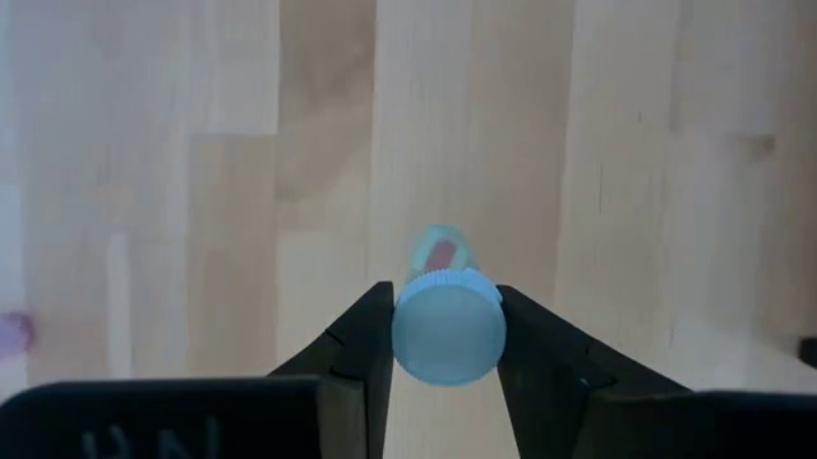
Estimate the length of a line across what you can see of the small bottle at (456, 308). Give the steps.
Actual span: about 2.3 cm
Edges: (400, 295), (504, 320)
Span in the image = sqrt((504 - 400)^2 + (320 - 295)^2) = 107 px
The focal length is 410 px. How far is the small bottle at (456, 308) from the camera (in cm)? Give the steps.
Depth = focal length * actual span / span in the image = 410 * 2.3 / 107 = 8.8 cm
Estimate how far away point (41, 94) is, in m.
0.21
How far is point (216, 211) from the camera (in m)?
0.21
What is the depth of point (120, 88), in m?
0.21
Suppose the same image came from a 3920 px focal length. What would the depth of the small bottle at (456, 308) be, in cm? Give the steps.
Depth = focal length * actual span / span in the image = 3920 * 2.3 / 107 = 84.3 cm
